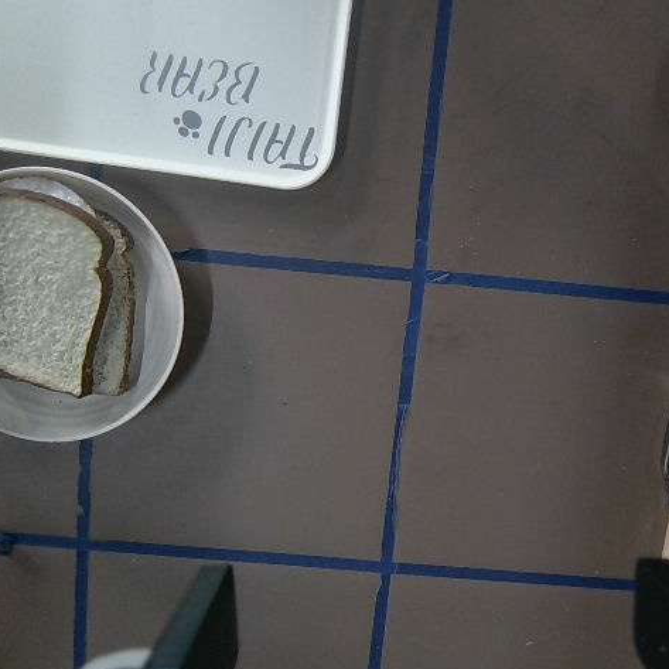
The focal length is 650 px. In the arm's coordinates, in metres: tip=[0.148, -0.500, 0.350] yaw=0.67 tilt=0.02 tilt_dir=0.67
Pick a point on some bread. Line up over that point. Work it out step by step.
Bread: at (31, 282)
Going straight down, the gripper lands at: (389, 372)
Error right in the picture: about -0.247 m
Error up in the picture: about 0.075 m
Picture right, in the arm's axes = (cos(yaw), sin(yaw)) = (cos(0.67), sin(0.67)) = (0.784, 0.621)
Picture up, in the arm's axes = (-sin(yaw), cos(yaw)) = (-0.621, 0.784)
Move = error right * picture right + error up * picture up = -0.247 * (0.784, 0.621) + 0.075 * (-0.621, 0.784) = (-0.240, -0.095) m
Target = tip + move = (0.148, -0.500) + (-0.240, -0.095) = (-0.092, -0.595) m
Length of the move = sqrt((-0.240)^2 + (-0.095)^2) = 0.258 m
Lined up to begin with (within 0.02 m)? 0.258 >= 0.02, so no
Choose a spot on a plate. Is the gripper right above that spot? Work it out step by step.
Plate: at (26, 410)
Going straight down, the gripper lands at: (389, 372)
Error right in the picture: about -0.279 m
Error up in the picture: about -0.023 m
Picture right, in the arm's axes = (cos(yaw), sin(yaw)) = (cos(0.67), sin(0.67)) = (0.784, 0.621)
Picture up, in the arm's axes = (-sin(yaw), cos(yaw)) = (-0.621, 0.784)
Move = error right * picture right + error up * picture up = -0.279 * (0.784, 0.621) + (-0.023) * (-0.621, 0.784) = (-0.204, -0.191) m
Target = tip + move = (0.148, -0.500) + (-0.204, -0.191) = (-0.056, -0.691) m
Length of the move = sqrt((-0.204)^2 + (-0.191)^2) = 0.279 m
Lined up (within 0.02 m)? 0.279 >= 0.02, so no
